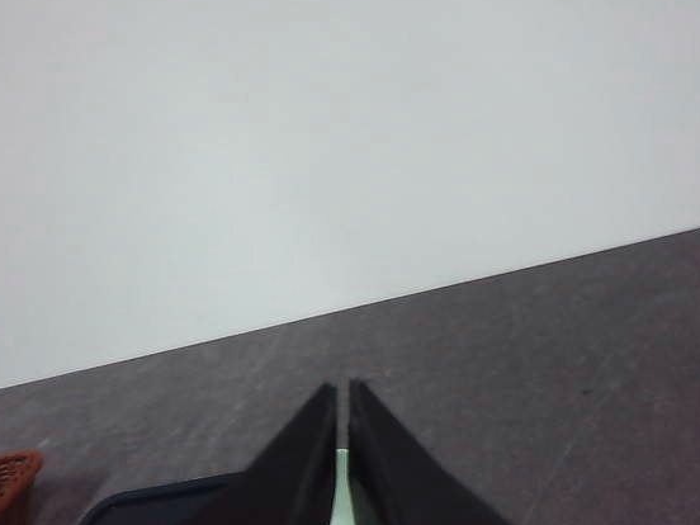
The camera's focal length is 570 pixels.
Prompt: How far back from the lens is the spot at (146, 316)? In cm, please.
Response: around 82.2 centimeters

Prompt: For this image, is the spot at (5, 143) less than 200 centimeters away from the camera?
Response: yep

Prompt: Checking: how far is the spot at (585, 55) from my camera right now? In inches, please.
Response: around 25.4 inches

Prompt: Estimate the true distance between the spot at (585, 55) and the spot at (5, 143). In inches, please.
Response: around 28.7 inches

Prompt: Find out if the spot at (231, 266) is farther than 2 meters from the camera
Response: nope

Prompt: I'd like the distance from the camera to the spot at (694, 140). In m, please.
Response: around 0.661 meters

